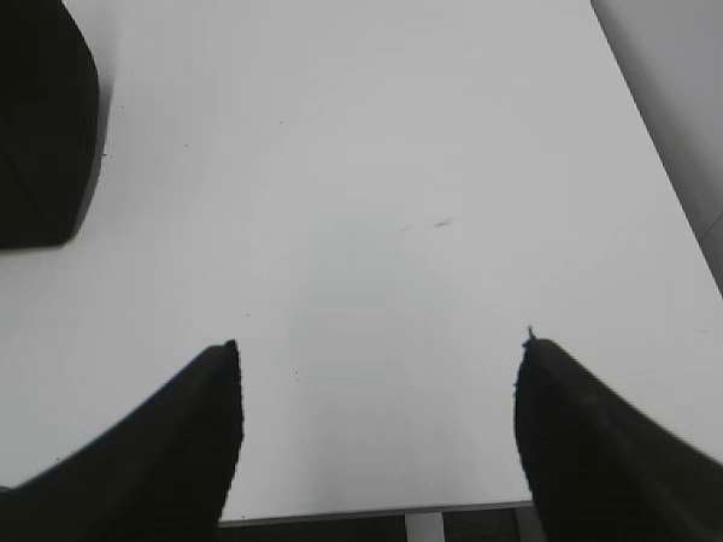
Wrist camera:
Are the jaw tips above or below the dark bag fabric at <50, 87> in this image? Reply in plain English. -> The jaw tips appear below the dark bag fabric at <50, 87> in the image.
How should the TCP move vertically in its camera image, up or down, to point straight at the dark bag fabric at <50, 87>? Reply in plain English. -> Move the hand up.
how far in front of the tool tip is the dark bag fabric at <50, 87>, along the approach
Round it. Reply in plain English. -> Roughly 27 centimetres.
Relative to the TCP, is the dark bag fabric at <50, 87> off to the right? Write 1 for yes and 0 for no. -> 0
